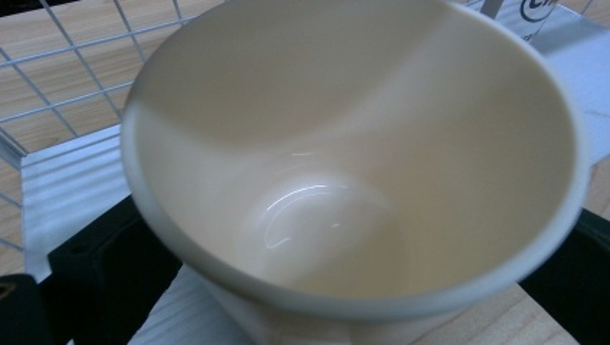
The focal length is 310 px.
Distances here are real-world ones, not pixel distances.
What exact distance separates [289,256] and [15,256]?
0.137 metres

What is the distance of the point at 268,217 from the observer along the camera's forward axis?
127 millimetres

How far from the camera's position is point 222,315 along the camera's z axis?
12.1 cm

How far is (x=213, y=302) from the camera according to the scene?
12.3 centimetres

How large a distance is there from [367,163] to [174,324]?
99 mm

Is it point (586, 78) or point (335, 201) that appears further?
point (586, 78)

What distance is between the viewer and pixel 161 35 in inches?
10.06

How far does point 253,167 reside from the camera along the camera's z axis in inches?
4.68

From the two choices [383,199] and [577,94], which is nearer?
[383,199]

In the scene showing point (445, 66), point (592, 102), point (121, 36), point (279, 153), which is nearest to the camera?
point (445, 66)

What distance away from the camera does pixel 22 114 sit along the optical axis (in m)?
0.156

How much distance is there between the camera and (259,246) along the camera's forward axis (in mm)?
119

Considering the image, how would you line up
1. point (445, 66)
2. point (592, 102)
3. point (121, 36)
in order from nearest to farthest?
point (445, 66) → point (121, 36) → point (592, 102)

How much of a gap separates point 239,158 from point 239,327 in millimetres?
64

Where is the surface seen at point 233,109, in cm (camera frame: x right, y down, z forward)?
(-2.2, -1.9, 9.6)

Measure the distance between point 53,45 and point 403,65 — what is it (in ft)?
0.937

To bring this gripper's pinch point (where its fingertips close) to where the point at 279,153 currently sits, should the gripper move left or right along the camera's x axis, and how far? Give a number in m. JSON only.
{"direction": "left", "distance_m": 0.020}

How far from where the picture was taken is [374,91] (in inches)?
4.22

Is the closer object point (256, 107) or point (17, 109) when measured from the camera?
point (256, 107)

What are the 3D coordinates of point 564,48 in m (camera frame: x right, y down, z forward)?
(0.183, -0.088, 0.219)

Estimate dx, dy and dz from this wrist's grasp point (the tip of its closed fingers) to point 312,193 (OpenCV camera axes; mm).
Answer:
(-6, 2, 23)

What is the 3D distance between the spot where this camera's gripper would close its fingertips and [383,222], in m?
0.029

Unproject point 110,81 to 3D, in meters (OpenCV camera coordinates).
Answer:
(-0.141, -0.066, 0.224)

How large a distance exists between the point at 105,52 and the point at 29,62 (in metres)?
0.054

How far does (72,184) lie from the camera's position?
0.155m

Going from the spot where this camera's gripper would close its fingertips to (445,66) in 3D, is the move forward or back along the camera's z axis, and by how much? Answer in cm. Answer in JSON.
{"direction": "back", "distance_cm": 2.2}

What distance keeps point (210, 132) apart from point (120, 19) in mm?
256
